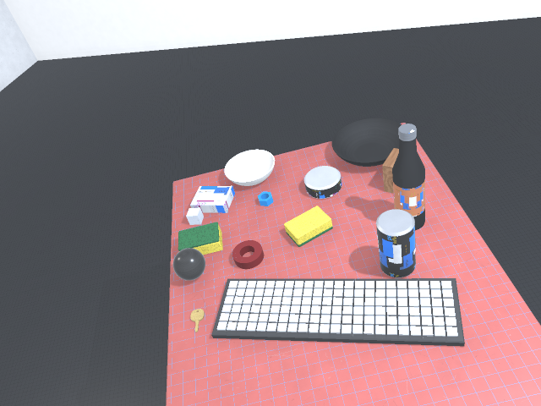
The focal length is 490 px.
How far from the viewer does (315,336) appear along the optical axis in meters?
0.840

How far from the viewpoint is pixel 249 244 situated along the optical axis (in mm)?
1031

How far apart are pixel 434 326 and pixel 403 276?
121mm

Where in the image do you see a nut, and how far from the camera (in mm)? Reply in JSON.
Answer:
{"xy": [265, 199], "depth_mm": 1132}

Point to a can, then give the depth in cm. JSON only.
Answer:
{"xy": [323, 182], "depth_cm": 110.5}

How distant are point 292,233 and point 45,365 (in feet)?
4.789

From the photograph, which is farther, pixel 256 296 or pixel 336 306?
pixel 256 296

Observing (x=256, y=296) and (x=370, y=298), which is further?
(x=256, y=296)

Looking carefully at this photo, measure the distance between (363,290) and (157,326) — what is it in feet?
4.299

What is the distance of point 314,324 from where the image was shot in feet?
2.803

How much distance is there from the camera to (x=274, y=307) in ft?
2.950

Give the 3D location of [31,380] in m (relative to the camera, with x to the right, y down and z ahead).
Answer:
(-0.942, 0.699, 1.916)

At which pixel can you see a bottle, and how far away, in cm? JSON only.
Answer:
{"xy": [409, 177], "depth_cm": 89.7}

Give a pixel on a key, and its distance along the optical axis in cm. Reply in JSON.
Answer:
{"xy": [197, 317], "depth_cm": 93.6}

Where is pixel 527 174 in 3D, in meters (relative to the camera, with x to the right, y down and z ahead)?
(1.152, -0.127, 2.173)

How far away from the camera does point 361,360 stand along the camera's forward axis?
804 mm

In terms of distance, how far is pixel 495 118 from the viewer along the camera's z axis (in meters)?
2.514

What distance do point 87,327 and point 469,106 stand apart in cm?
221.0

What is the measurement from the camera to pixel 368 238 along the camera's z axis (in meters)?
0.998

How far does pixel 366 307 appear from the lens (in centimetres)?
85.7

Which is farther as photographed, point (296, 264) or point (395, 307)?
point (296, 264)
